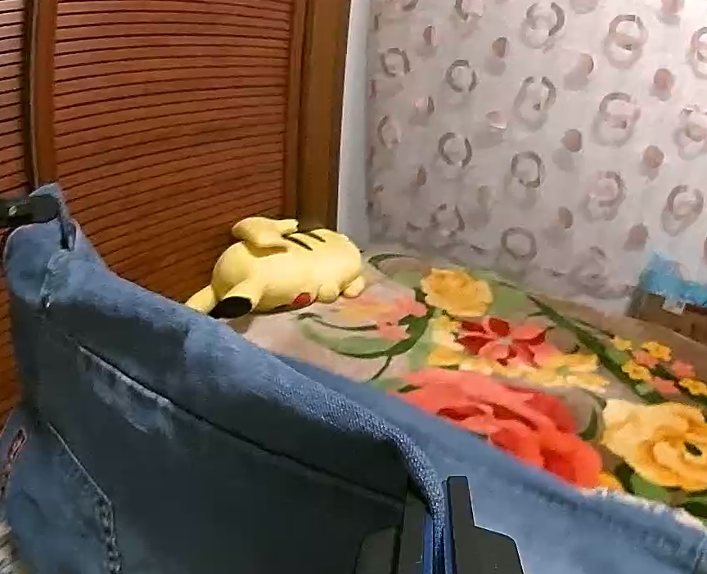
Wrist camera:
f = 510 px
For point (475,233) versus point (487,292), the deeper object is point (475,233).
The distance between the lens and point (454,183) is 7 feet.
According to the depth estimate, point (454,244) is 7 feet from the camera.
